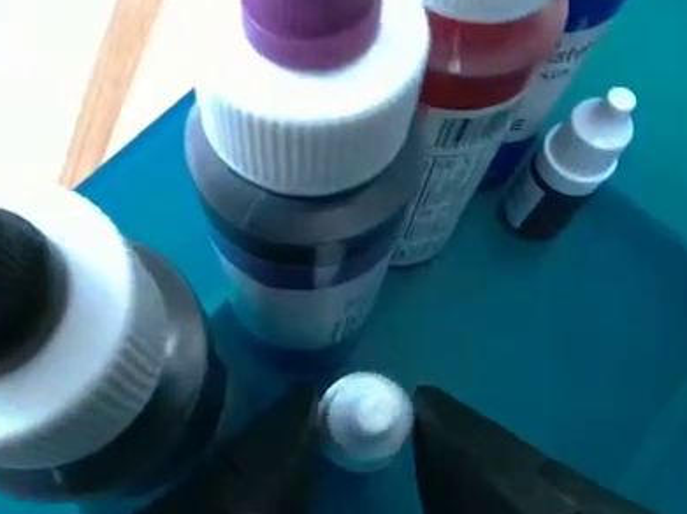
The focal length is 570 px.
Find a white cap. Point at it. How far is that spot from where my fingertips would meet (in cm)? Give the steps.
Where the fingertips would meet: at (374, 415), depth ~ 11.0 cm
White cap: at (366, 404), depth ~ 9.8 cm
Forward = object depth - fingertip depth = 9.8 - 11.0 = -1.2 cm
Right of the fingertips ~ -0.2 cm
Down from the fingertips ~ -0.4 cm
Total distance = sqrt(forward**2 + right**2 + down**2) = sqrt((-1.2)**2 + (-0.2)**2 + (-0.4)**2) = 1.3 cm
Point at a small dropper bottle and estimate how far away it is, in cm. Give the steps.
Location: (573, 164)
Edge pixels: (545, 138), (598, 185)
Size in pixels = sqrt((598 - 545)**2 + (185 - 138)**2) = 71 px
True size ~ 1.6 cm
Distance = focal length * true size / size in pixels = 570 * 1.6 / 71 = 12.8 cm
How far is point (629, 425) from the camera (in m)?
0.14
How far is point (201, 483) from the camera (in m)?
0.07
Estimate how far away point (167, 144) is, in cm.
16.1
